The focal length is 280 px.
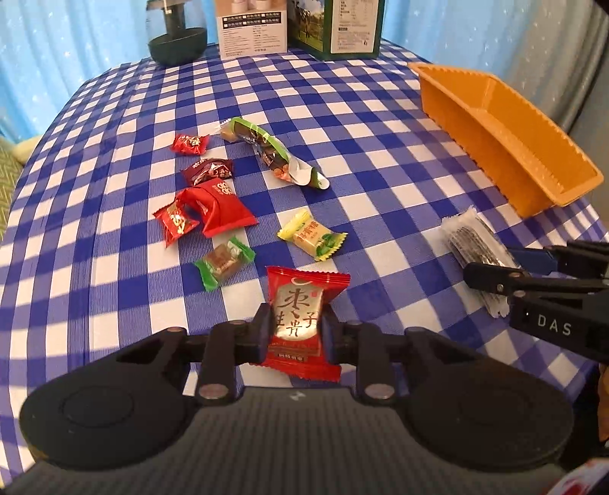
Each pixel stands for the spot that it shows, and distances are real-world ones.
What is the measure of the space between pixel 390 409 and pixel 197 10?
0.664 meters

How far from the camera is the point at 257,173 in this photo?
26.3 centimetres

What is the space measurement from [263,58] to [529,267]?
51.3cm

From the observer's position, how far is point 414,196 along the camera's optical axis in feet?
0.826

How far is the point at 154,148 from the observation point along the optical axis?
28.8 centimetres

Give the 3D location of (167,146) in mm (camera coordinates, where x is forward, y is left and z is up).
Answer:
(290, 149, 109)

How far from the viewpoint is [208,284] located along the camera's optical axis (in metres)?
0.184

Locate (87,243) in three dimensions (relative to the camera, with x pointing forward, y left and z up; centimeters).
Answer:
(21.2, 19.5, -0.2)

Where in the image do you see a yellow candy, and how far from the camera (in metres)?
(312, 237), 0.208 metres

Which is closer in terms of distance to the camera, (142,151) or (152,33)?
(142,151)

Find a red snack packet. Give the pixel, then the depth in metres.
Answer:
(302, 289), 0.146 metres

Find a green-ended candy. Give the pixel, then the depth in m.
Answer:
(225,262), 0.191 m

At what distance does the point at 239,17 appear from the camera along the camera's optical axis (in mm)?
393

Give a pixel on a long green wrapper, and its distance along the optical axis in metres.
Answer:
[272, 152], 0.245 metres

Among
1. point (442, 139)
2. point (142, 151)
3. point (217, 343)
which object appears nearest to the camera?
point (217, 343)

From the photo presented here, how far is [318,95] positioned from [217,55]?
0.280 metres

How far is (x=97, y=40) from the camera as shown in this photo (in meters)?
0.558

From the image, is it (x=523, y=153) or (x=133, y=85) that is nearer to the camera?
(x=523, y=153)

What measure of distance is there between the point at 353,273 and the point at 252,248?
79mm

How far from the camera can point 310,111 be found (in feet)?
1.087

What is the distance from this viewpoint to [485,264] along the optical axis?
0.157m
